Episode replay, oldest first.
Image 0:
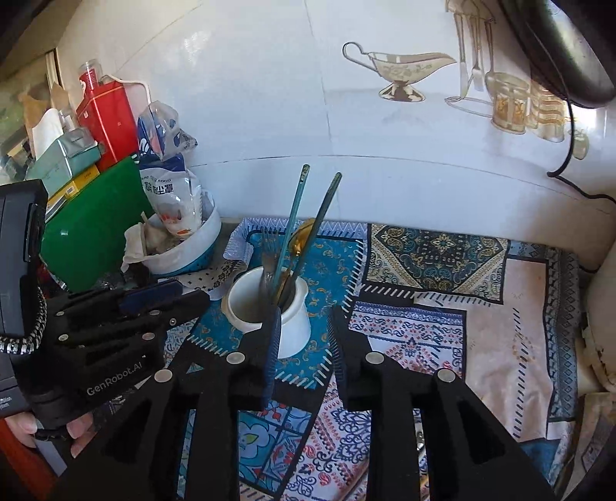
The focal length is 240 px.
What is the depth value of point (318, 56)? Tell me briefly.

Estimated at 215 millimeters.

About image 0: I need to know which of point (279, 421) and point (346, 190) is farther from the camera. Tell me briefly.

Point (346, 190) is farther.

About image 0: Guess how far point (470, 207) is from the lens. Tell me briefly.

276 millimeters or so.

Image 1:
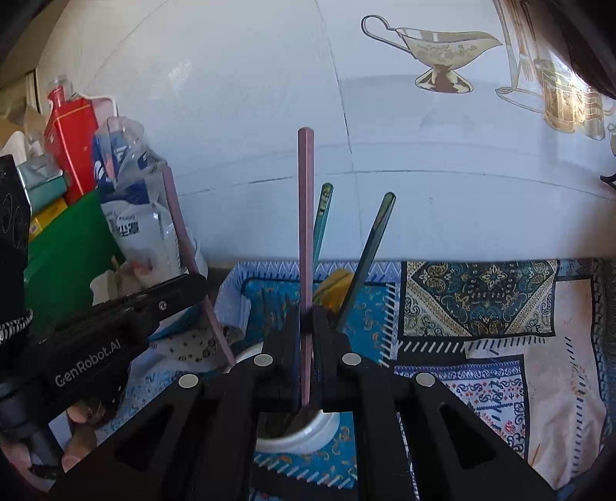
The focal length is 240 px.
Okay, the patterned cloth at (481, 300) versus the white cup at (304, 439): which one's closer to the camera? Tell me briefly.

Looks like the white cup.

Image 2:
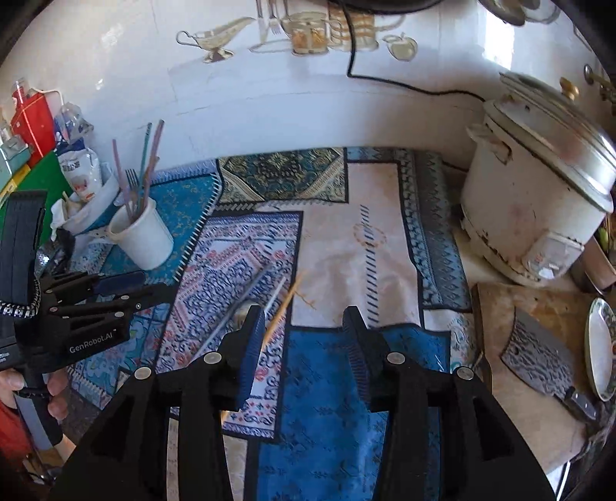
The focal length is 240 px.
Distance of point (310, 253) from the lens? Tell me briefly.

The camera is 333 millimeters from point (310, 253).

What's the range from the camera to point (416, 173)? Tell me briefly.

Point (416, 173) sits about 357 millimeters away.

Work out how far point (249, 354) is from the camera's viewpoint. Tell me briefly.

The camera is 88 millimeters from point (249, 354).

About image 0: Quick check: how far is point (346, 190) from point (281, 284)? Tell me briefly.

About 175 millimeters, straight-line.

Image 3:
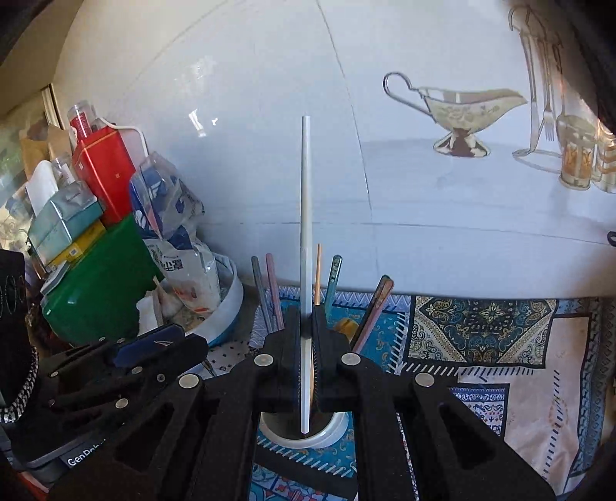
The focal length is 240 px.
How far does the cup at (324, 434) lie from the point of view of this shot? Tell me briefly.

It's about 171 millimeters away.

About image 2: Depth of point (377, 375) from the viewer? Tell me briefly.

72 millimeters or so.

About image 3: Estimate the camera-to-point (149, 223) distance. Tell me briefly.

I'd say 240 millimeters.

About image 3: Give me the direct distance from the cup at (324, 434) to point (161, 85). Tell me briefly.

Just about 456 millimeters.

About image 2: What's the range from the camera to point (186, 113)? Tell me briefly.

That's 344 millimeters.

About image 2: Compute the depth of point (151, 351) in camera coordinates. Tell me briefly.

It's roughly 257 millimeters from the lens.

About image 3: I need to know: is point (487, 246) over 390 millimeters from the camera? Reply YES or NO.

NO

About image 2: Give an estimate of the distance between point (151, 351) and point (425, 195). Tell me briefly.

Around 478 millimeters, point to point.

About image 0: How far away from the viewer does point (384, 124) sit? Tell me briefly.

Depth: 254 millimeters.

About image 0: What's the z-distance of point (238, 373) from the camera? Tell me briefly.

Depth: 73 millimeters.

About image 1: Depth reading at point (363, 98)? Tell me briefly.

Maybe 176 millimeters.

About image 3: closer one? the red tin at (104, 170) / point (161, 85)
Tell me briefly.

That would be point (161, 85).

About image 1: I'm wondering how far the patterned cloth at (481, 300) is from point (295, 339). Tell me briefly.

Straight line: 278 millimeters.

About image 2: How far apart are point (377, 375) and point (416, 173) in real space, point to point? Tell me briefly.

Best guess: 380 millimeters.

